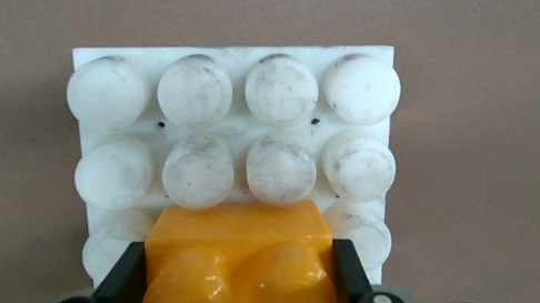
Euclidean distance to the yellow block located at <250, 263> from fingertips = 2.6 centimeters.
